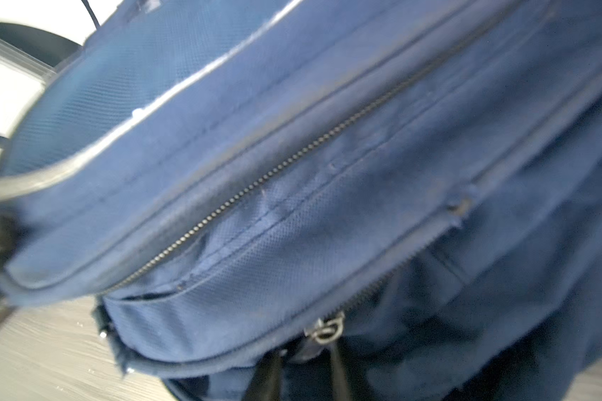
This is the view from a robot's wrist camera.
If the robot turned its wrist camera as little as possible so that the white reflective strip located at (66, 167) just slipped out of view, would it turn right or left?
right
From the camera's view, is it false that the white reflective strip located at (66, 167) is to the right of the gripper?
yes
